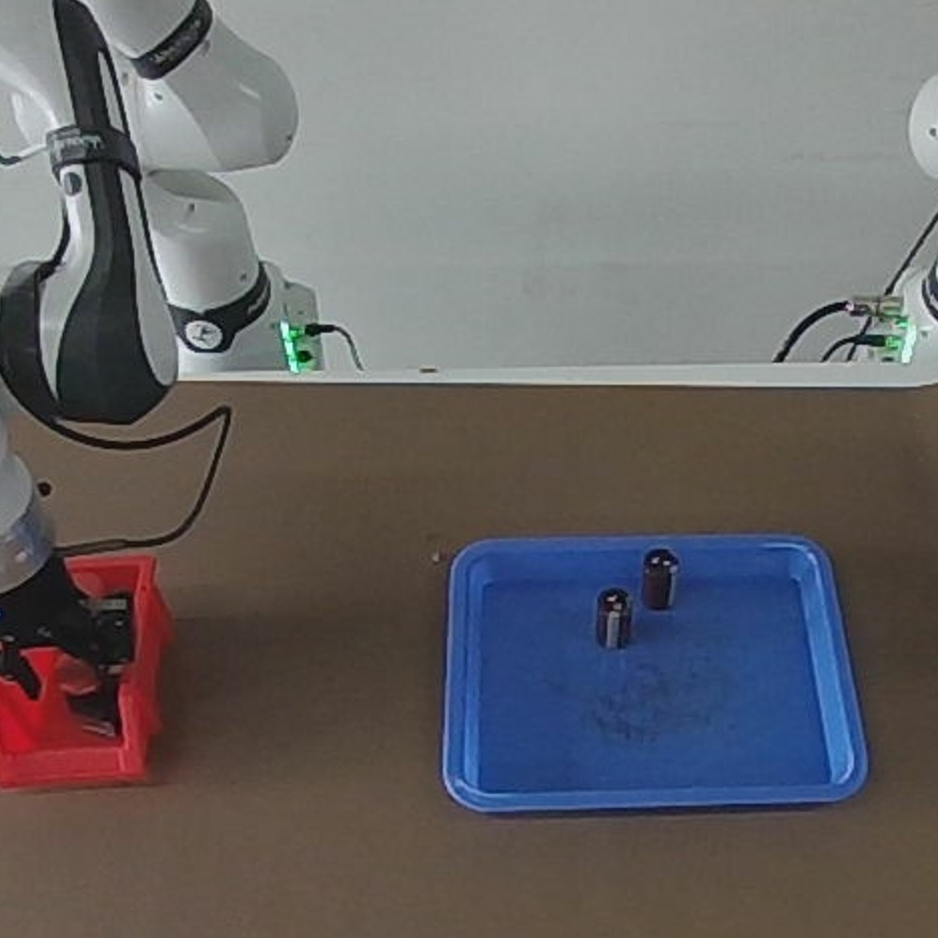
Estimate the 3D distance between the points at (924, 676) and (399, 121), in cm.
111.7
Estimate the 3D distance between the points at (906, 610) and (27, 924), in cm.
75.5
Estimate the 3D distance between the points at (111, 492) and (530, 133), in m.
0.86
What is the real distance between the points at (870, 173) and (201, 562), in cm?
117.3
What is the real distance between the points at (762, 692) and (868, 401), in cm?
37.4
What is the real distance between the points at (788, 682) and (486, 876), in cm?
30.4
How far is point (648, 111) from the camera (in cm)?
169.1
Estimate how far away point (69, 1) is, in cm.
73.9
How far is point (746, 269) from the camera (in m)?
1.93
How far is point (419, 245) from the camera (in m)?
1.85
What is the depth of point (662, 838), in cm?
95.5
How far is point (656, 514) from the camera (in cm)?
114.5
